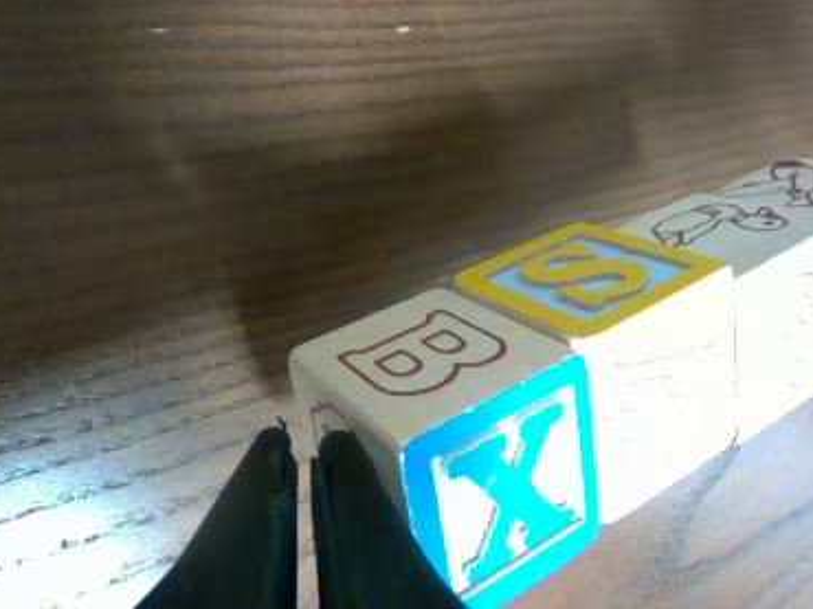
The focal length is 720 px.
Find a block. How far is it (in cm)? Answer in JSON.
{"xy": [458, 390], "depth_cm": 8.8}
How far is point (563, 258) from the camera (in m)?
0.115
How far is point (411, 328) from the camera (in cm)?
10.4
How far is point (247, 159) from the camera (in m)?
0.125
